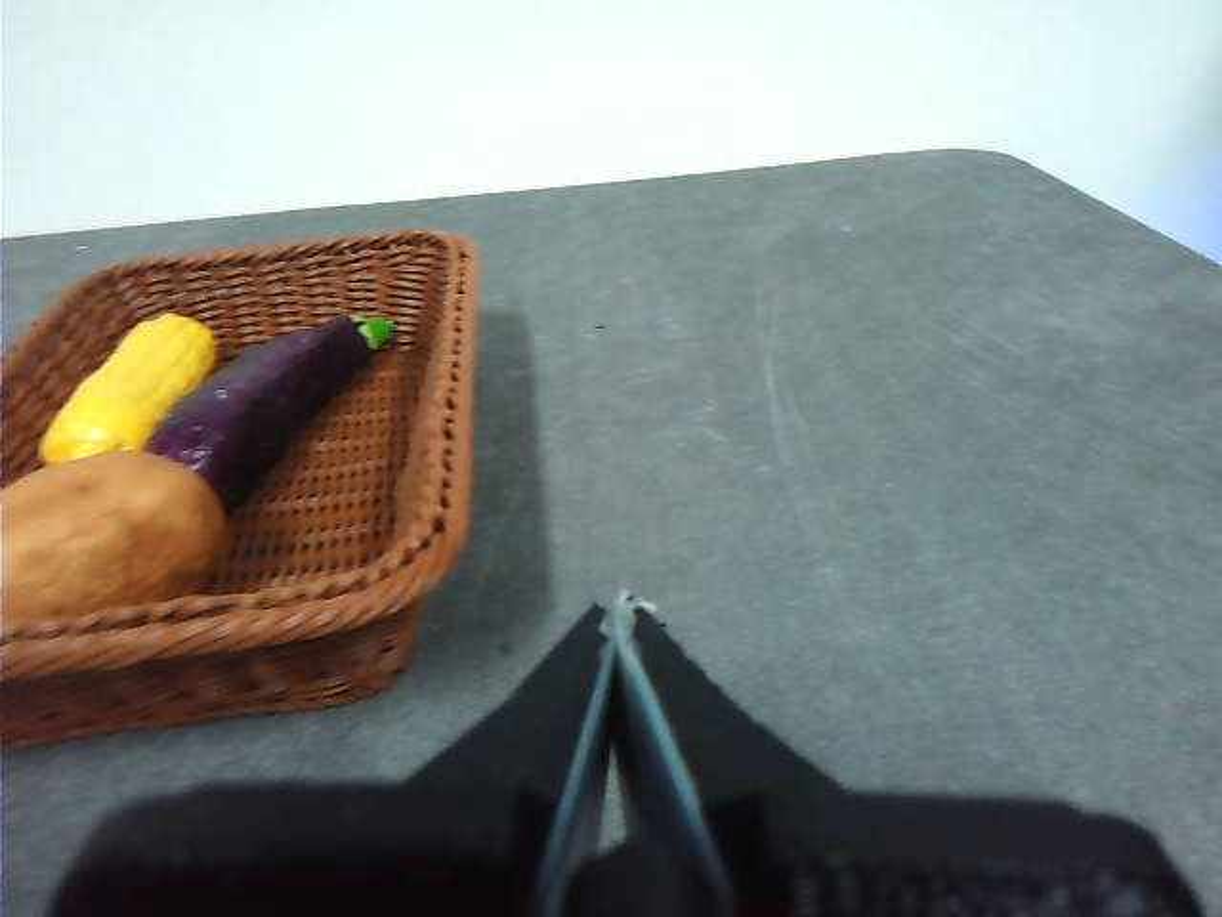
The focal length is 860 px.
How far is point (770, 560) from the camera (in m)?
0.32
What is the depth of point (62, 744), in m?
0.26
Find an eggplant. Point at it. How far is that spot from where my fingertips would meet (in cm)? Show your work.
Where the fingertips would meet: pixel (625, 622), depth ≈ 13.4 cm
Eggplant: pixel (264, 402), depth ≈ 33.8 cm
Ahead = object depth − fingertip depth = 33.8 − 13.4 = 20.4 cm
Right of the fingertips ≈ -14.1 cm
Down from the fingertips ≈ -4.7 cm
Total distance = √(ahead² + right² + down²) = √(20.4² + (-14.1)² + (-4.7)²) = 25.2 cm
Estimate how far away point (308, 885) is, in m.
0.05
